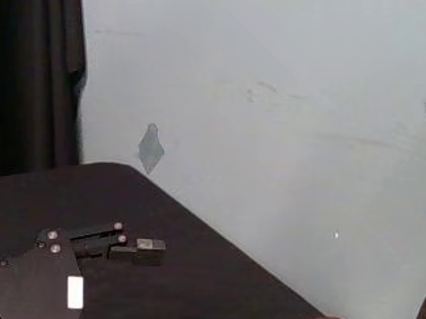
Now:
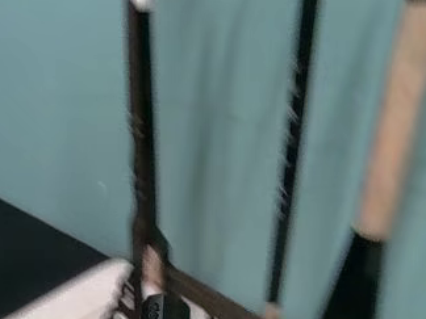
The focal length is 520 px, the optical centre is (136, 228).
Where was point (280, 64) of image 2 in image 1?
out of view
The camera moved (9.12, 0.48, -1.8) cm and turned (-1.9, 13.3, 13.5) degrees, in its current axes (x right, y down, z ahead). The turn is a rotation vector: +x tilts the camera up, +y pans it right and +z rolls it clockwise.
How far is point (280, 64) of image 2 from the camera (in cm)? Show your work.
Same point in image 1: out of view, so can't triangulate
Estimated depth ≈ 32.4 cm
